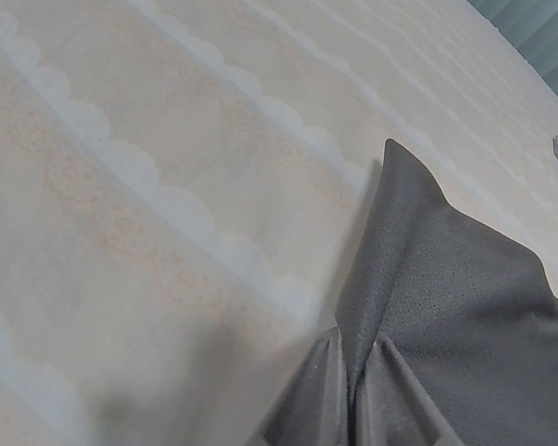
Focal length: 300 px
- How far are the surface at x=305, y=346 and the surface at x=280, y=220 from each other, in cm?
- about 5.3 cm
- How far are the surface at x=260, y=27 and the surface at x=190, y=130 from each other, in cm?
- about 10.7 cm
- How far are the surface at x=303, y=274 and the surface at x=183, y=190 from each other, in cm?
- about 5.9 cm
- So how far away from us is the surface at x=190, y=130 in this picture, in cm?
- about 13.3 cm
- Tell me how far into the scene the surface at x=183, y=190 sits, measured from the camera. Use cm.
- about 12.1 cm
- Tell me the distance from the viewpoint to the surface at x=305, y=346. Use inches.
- about 4.4 in
